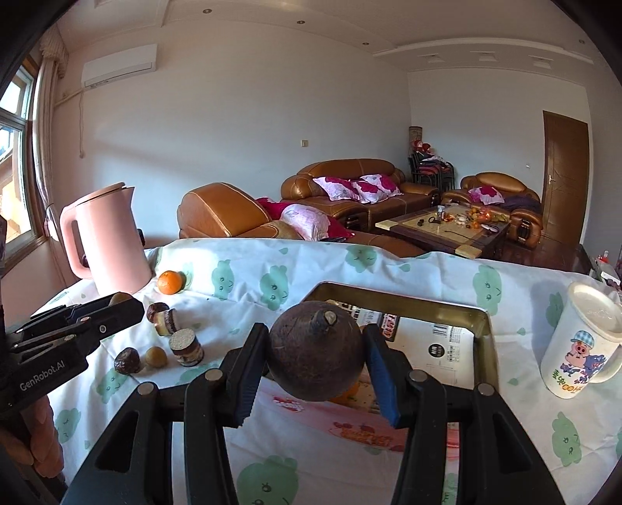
Tell me if the spot at pixel 173,150 is nearer to the camera than 1.1 m. Yes or no? -> No
what is distance of the spot at pixel 424,179 to the camera
Report lengths in m. Tell me briefly. -> It's about 3.53 m away.
Estimate the camera's range to the spot at pixel 501,369. Report lengths in m. Tell me briefly. -> The camera is 0.17 m from the spot at pixel 501,369.
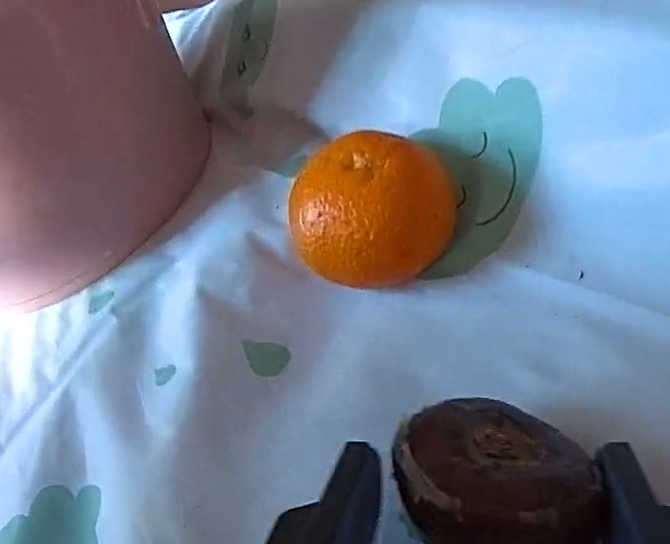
Tell me if the spot at pixel 554,205 is nearer to the camera than 0.1 m. Yes or no? -> No
what is distance of the spot at pixel 353,278 to the camera
Report lengths in m. Tell me briefly. -> It's about 0.16 m away.
Estimate the camera's range to the spot at pixel 30,489. Report lengths in m. Tell me briefly. -> The camera is 0.15 m from the spot at pixel 30,489.
